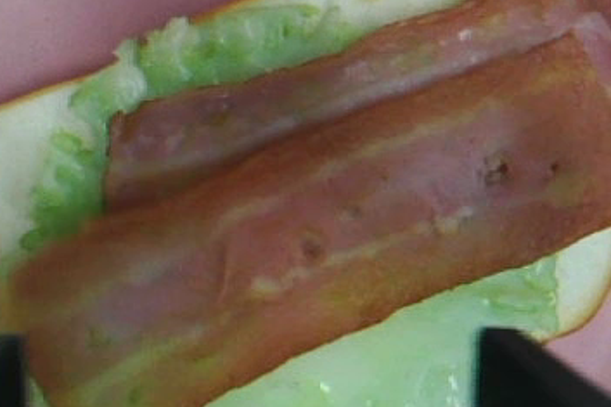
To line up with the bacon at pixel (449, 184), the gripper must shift right.
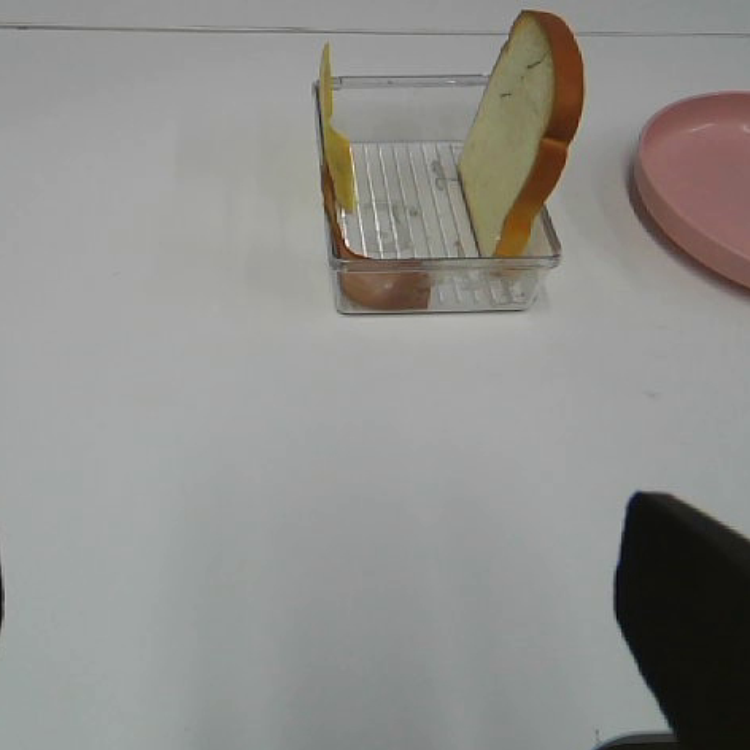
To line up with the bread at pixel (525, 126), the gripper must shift right.
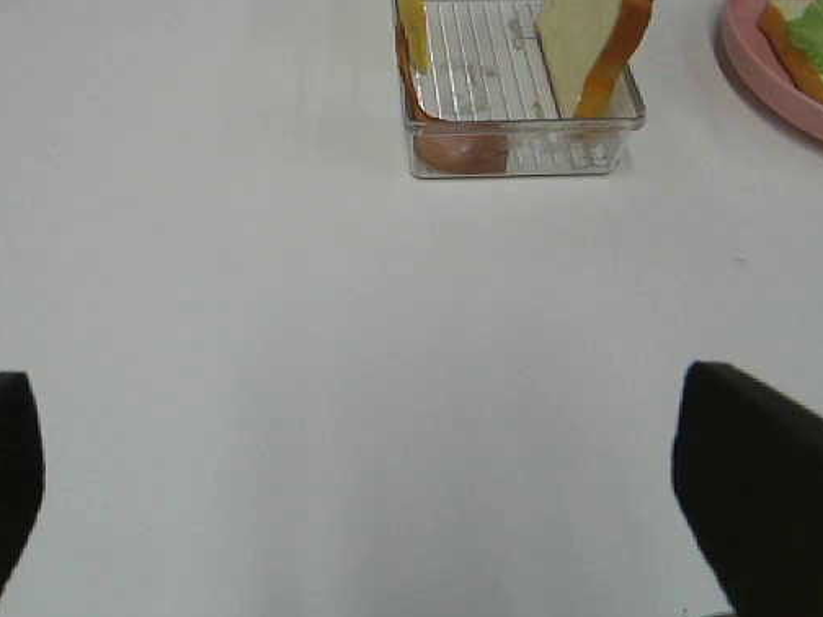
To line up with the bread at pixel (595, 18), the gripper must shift right.
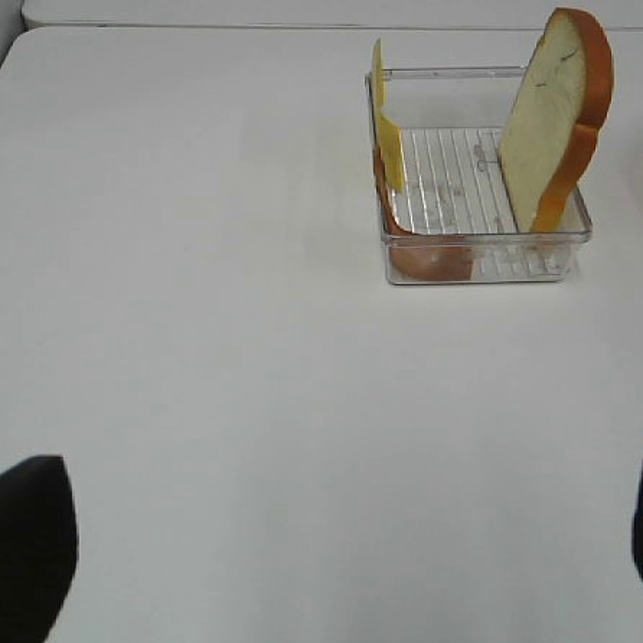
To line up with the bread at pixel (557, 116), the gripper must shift right.
